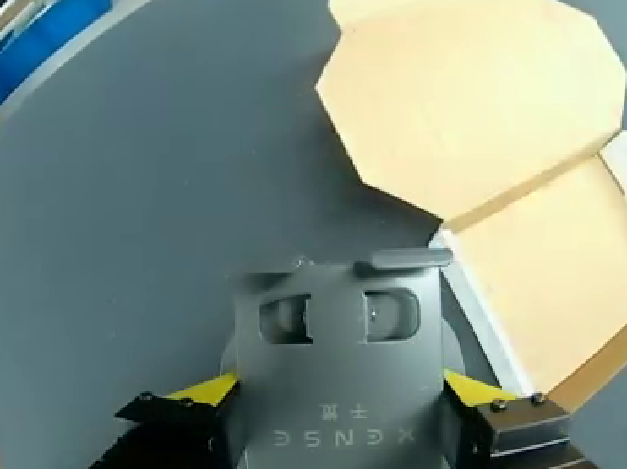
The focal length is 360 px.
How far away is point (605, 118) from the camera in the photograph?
202 mm

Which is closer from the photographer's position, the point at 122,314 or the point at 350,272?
the point at 350,272

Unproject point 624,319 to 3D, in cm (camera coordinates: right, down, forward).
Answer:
(25.2, 6.7, 20.1)

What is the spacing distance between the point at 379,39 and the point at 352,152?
3.29 inches

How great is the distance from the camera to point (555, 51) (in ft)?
0.66

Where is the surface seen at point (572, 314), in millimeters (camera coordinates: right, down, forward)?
(193, 59, 211)

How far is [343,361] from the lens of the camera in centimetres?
9.8

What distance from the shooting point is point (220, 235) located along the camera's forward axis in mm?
253

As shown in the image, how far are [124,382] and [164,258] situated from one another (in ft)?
0.34

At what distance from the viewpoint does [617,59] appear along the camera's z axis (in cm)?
19.8

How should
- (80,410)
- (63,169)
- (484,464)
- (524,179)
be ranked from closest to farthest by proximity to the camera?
1. (484,464)
2. (524,179)
3. (80,410)
4. (63,169)

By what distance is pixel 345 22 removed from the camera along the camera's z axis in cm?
21.2

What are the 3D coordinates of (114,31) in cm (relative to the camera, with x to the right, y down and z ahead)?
(-25.0, -25.2, 33.6)

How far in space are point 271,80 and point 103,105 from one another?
0.18 meters

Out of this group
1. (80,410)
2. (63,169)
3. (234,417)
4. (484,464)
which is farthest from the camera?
(63,169)

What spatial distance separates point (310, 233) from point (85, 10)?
2102 millimetres

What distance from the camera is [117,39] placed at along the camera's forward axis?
1.081ft

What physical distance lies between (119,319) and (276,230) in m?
0.14

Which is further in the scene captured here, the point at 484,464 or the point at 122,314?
the point at 122,314

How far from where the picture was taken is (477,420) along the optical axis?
71 millimetres

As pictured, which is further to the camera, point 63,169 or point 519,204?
point 63,169

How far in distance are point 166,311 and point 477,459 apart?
0.756ft

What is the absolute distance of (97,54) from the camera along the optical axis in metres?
0.33
